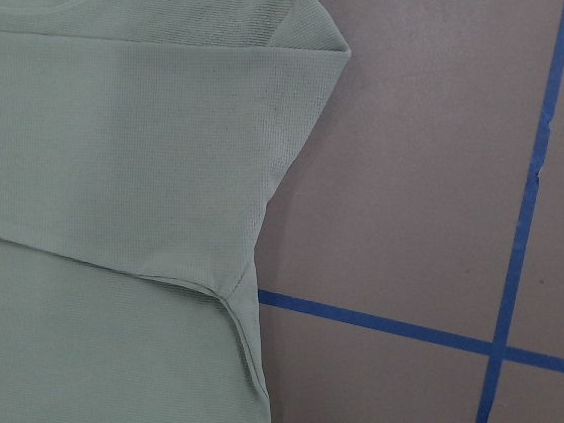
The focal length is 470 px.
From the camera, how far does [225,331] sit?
340mm

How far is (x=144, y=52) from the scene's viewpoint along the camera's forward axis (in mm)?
355

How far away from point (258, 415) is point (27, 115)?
0.925ft

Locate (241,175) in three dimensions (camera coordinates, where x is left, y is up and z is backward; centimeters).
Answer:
(3.0, 2.7, -34.5)

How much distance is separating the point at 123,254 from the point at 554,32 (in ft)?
1.201

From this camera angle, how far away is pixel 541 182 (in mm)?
350

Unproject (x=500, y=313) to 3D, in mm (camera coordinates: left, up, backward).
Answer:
(-161, -75, -345)

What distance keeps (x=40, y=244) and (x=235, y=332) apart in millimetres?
158

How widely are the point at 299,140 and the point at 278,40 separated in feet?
0.259

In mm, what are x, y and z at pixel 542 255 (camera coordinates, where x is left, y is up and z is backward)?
(-193, -33, -347)

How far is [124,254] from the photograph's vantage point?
341 millimetres

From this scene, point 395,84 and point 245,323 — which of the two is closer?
point 245,323

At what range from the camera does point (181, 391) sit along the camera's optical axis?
0.337 metres

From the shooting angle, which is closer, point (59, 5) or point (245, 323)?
point (245, 323)

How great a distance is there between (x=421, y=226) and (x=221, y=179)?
0.153 metres

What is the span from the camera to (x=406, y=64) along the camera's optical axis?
355 mm

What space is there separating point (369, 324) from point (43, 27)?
1.098 ft

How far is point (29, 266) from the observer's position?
341mm

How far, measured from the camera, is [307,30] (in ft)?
1.162

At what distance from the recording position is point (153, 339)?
0.339 m

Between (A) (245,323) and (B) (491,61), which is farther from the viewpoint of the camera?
(B) (491,61)
